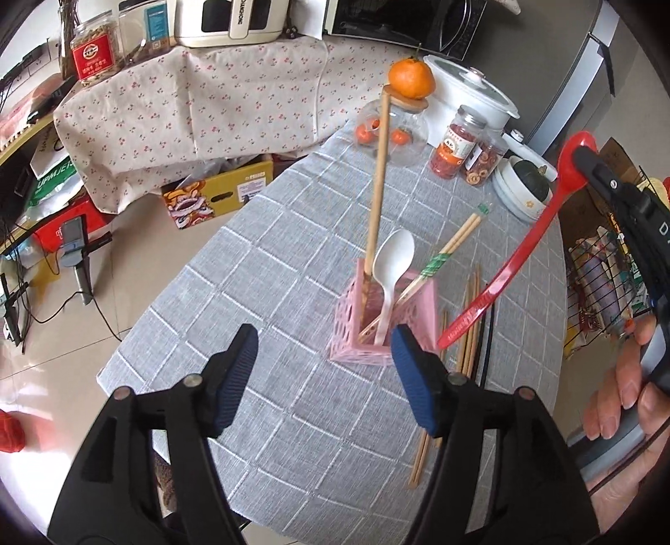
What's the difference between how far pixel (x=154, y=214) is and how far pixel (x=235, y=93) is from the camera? Pixel (x=154, y=214) is 16.4 centimetres farther back.
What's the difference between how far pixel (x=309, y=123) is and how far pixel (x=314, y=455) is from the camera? Pixel (x=309, y=123) is 34.6 centimetres farther back.
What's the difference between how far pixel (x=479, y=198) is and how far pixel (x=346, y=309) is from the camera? Pixel (x=479, y=198) is 20.1 centimetres farther back.
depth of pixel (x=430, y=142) That's 46.8 centimetres.
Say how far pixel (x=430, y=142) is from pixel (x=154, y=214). Roughly 71.9 centimetres.
